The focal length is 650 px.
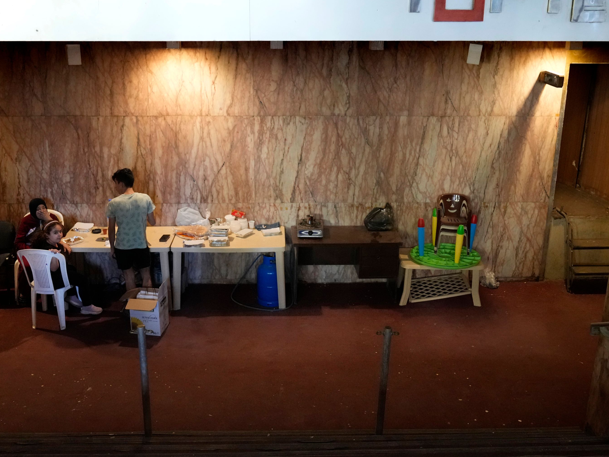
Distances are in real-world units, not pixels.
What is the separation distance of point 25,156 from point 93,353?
9.12 ft

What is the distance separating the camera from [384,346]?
15.4 feet

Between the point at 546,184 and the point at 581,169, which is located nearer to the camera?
the point at 546,184

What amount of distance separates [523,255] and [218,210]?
390 centimetres

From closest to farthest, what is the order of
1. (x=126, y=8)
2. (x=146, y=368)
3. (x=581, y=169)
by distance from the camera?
(x=126, y=8)
(x=146, y=368)
(x=581, y=169)

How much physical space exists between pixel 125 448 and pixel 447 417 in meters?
2.65

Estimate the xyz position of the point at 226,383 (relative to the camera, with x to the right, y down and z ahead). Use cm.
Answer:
(-71, 141, 588)

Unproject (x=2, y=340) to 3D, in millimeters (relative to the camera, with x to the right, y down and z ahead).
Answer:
(-3116, 1155, 6626)

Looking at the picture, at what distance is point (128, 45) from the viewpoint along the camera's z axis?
7.41 metres

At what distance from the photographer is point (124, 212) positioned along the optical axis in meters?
6.89

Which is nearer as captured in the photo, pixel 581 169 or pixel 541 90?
pixel 541 90

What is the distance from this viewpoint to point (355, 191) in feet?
26.2

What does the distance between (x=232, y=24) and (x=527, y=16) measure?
1814 millimetres

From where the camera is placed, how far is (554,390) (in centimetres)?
584

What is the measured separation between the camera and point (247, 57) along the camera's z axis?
7481mm

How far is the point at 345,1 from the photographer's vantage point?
3967mm

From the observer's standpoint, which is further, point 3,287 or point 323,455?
point 3,287

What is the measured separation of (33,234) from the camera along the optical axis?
7.29m

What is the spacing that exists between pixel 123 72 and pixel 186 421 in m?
4.20

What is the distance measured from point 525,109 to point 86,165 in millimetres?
5287

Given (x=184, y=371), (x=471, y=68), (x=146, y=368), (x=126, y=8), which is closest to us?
(x=126, y=8)

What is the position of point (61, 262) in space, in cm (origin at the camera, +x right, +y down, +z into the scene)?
(-257, 36, 681)

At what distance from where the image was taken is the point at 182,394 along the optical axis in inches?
224
